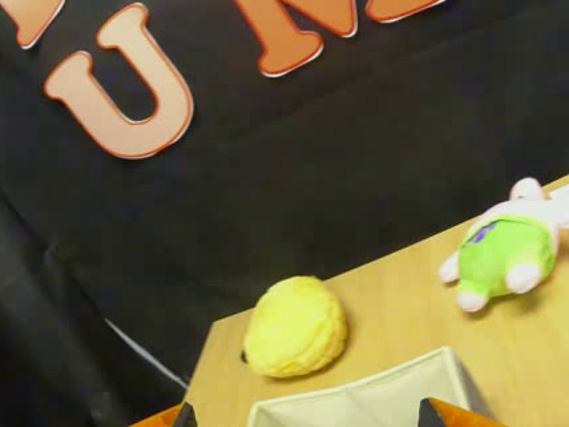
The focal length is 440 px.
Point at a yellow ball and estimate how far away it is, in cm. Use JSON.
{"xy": [295, 335], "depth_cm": 57.9}
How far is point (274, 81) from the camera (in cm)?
71.3
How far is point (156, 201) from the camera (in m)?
0.887
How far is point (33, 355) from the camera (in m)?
0.829
